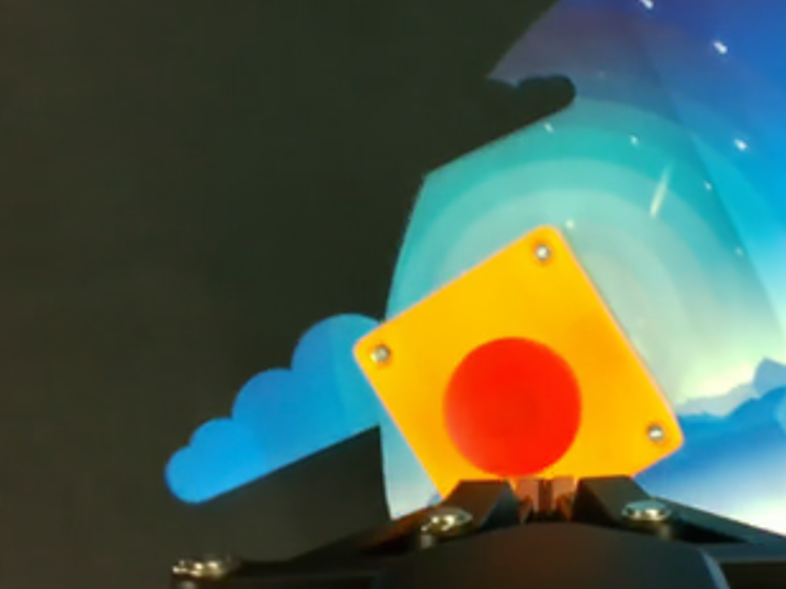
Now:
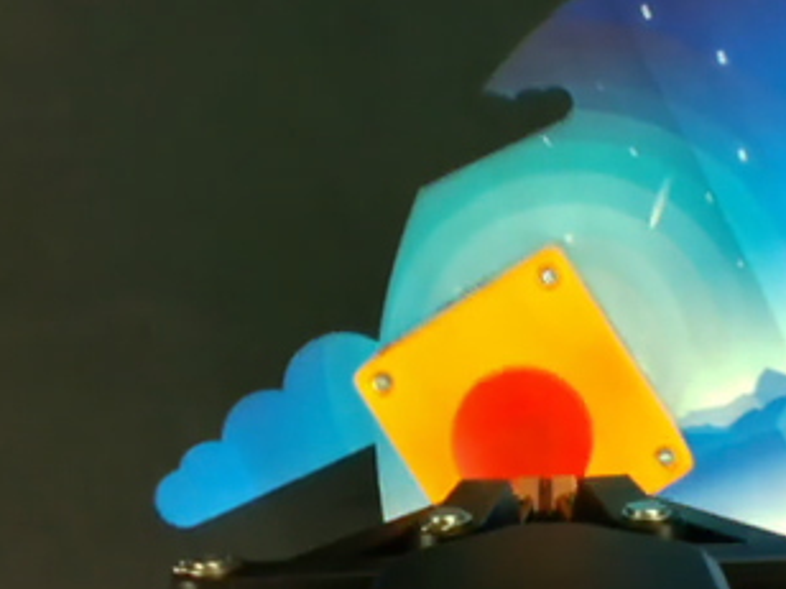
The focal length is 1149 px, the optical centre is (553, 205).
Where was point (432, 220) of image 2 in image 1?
[438, 205]
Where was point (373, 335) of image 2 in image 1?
[379, 316]
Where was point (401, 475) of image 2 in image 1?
[402, 451]
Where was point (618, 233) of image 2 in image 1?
[619, 219]
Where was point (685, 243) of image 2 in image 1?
[685, 231]
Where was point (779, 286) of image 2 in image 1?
[777, 276]
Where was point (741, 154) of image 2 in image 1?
[739, 143]
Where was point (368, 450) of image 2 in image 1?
[374, 429]
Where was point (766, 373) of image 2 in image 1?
[765, 363]
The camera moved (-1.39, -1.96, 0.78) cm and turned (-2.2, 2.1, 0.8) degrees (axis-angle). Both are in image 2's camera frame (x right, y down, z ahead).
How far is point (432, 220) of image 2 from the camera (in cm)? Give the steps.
Same point in image 1: (438, 205)
Lens distortion: small
Corrected for the turn = (438, 205) rotated by (2.2, -2.1, -0.8) degrees = (395, 163)
Parallax in y = 163 − 220 = -57 px
Pixels from centre = 163 − 205 = -42 px
Depth = (focal length × move down − pixels from centre × move ahead) / parallax = (1149 × (-1.96) − (-42) × 0.78) / (-57) = (-2252.04 − (-32.76)) / (-57) = -2219.28 / (-57) = 38.9 cm
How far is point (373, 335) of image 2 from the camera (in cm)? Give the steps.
Same point in image 1: (379, 316)
Lens distortion: small
Corrected for the turn = (379, 316) rotated by (2.2, -2.1, -0.8) degrees = (338, 275)
Parallax in y = 275 − 335 = -60 px
Pixels from centre = 275 − 205 = 70 px
Depth = (focal length × move down − pixels from centre × move ahead) / parallax = (1149 × (-1.96) − 70 × 0.78) / (-60) = (-2252.04 − 54.6) / (-60) = -2306.64 / (-60) = 38.4 cm
